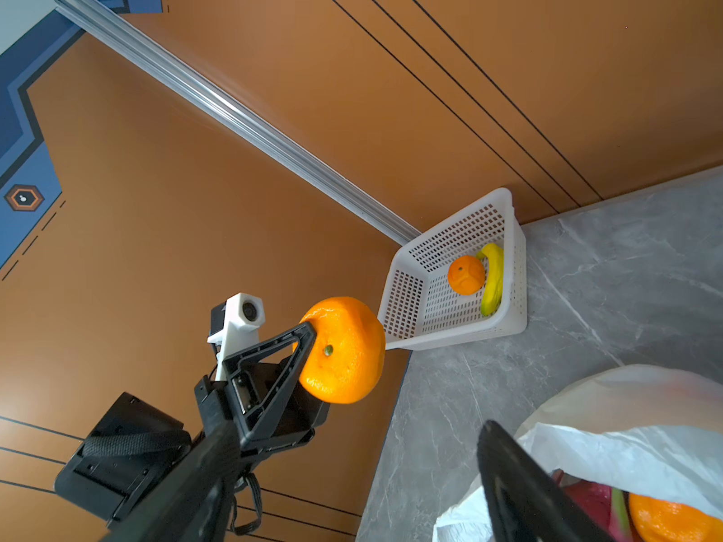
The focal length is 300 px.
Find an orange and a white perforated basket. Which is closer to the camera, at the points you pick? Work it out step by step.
Orange: pixel (341, 371), depth ≈ 21.5 cm
White perforated basket: pixel (429, 317), depth ≈ 72.7 cm
Depths: 21.5 < 72.7
Closer: orange
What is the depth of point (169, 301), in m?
0.58
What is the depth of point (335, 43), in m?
0.47
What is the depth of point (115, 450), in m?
0.23
